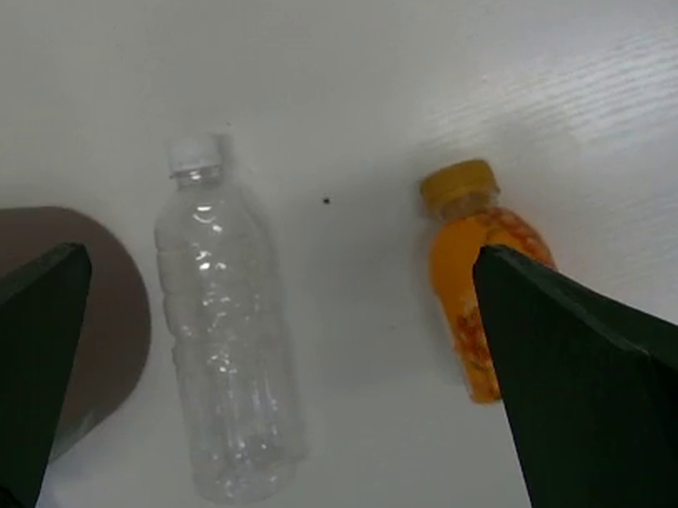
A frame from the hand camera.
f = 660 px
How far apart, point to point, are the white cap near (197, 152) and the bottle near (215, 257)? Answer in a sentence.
The estimated distance from the bottle near (215, 257) to the white cap near (197, 152) is 69 millimetres.
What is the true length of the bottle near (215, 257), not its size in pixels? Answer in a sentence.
In the real world, the longest dimension of the bottle near (215, 257) is about 237 millimetres.
